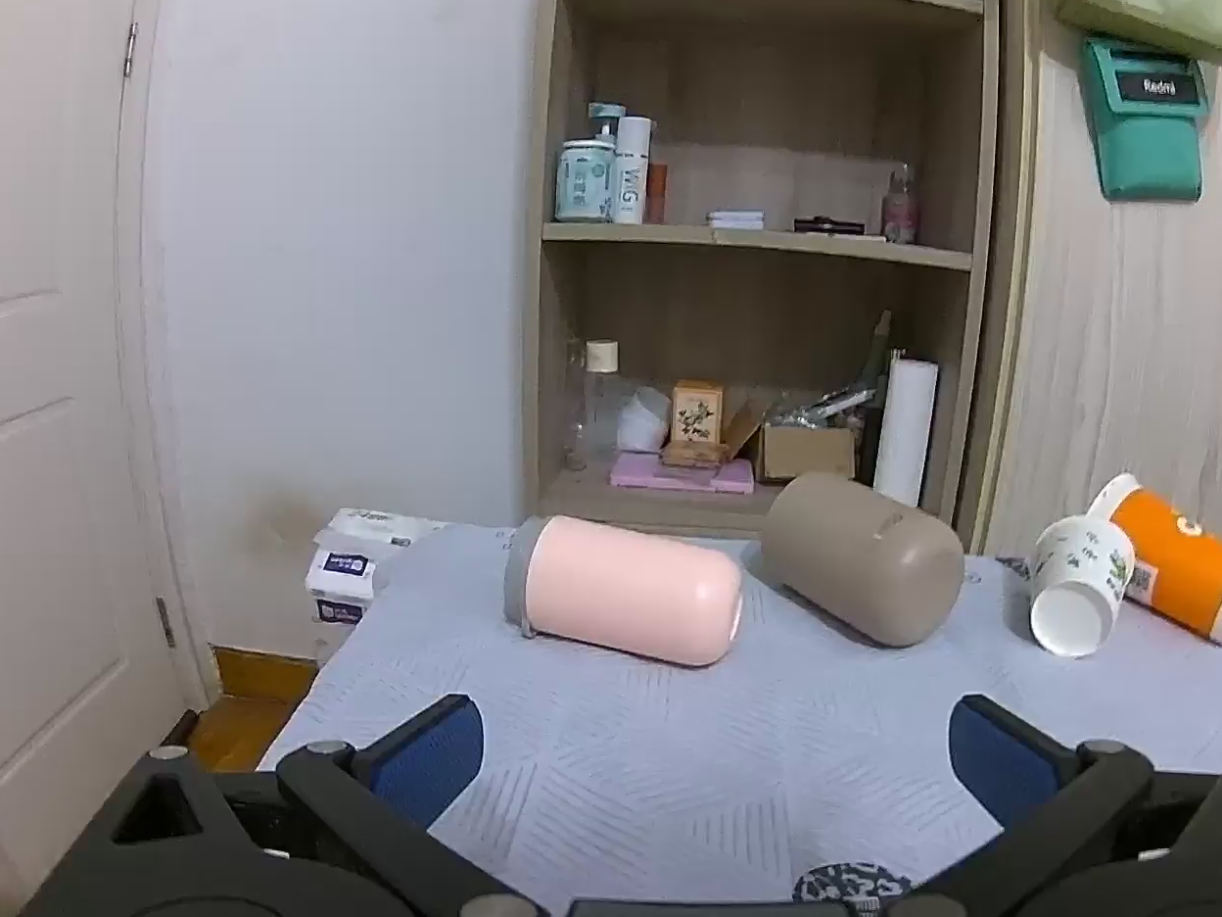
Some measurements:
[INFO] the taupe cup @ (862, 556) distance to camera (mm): 379
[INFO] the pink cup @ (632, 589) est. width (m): 0.060
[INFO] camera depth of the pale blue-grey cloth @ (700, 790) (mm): 279
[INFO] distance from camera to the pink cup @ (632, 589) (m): 0.351
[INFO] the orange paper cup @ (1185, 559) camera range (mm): 418
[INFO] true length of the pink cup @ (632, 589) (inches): 4.7
